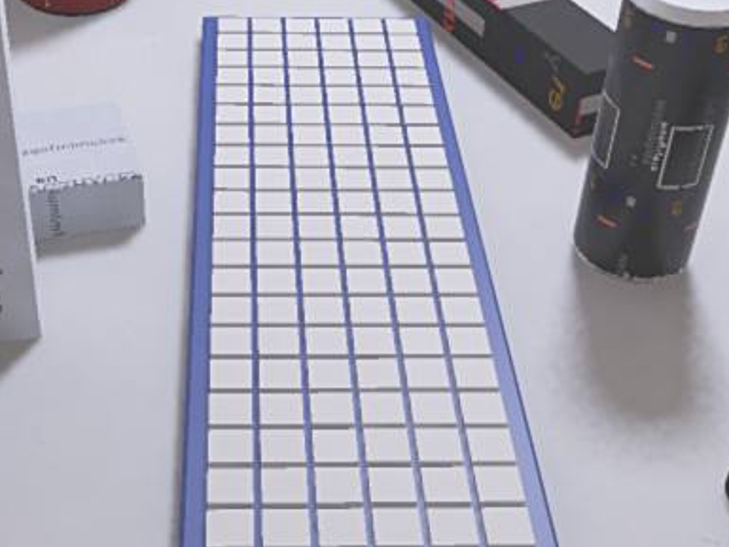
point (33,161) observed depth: 568mm
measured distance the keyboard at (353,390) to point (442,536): 78mm
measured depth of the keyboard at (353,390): 486mm
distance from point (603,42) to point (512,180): 97mm
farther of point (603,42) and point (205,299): point (603,42)
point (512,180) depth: 630mm
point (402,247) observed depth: 554mm
